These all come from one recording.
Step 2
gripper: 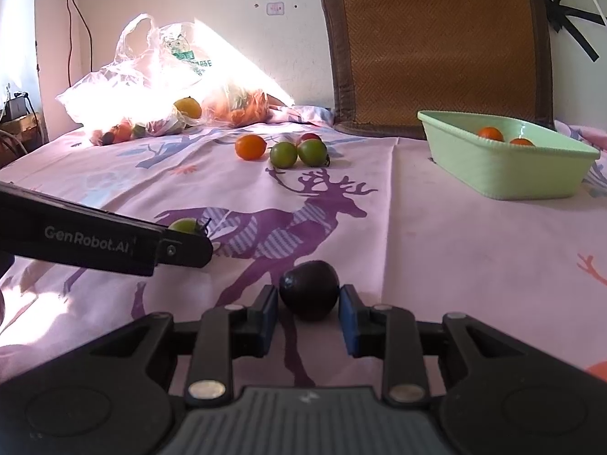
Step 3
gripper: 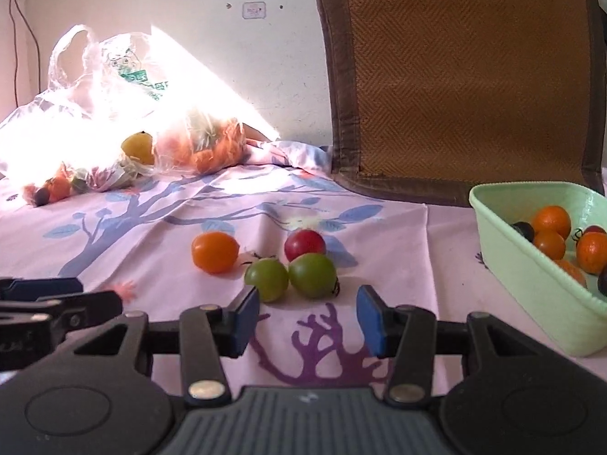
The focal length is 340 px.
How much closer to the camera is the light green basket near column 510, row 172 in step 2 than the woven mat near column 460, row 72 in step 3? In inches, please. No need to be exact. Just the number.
4
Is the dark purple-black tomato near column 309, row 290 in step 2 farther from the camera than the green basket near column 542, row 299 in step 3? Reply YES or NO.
NO.
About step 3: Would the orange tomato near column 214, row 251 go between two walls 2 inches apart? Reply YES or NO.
YES.
